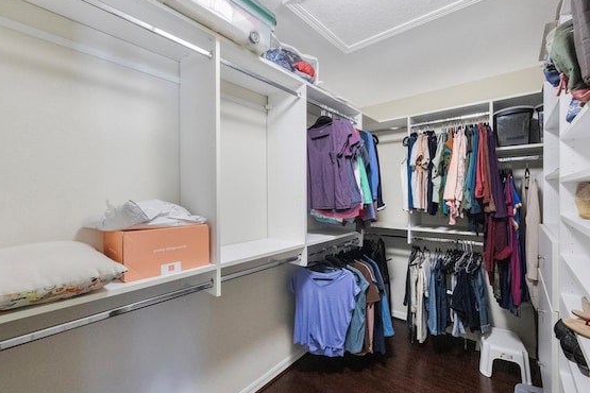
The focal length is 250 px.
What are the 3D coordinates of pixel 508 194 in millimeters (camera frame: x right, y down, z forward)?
(1765, -13, 1981)

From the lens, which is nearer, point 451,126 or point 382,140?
point 451,126

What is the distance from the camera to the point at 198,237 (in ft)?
3.84

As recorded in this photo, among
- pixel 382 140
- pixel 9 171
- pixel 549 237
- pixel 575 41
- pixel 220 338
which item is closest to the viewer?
pixel 575 41

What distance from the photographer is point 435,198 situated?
2.20 m

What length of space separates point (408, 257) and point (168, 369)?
247 centimetres

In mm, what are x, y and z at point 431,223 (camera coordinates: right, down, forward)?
(1501, 297, 2693)

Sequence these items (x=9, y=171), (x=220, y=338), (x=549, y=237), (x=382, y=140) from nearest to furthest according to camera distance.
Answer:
(x=9, y=171), (x=549, y=237), (x=220, y=338), (x=382, y=140)

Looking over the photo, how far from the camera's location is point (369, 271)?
2033 mm

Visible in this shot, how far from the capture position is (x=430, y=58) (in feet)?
6.96

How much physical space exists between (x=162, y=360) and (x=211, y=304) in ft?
1.13

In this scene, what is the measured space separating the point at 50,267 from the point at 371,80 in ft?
8.91

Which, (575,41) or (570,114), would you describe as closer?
(575,41)

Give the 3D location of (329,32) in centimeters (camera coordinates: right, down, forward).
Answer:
(25, -117, 181)

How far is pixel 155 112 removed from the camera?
1.36m

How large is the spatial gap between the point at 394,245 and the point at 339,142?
1.73 m

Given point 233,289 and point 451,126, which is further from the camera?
point 451,126

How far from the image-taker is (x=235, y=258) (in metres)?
1.32

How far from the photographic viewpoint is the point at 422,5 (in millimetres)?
1523

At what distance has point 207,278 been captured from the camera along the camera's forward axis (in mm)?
1361

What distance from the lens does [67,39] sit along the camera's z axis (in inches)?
43.7

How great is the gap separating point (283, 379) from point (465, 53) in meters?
3.01

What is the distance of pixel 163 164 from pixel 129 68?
468 mm
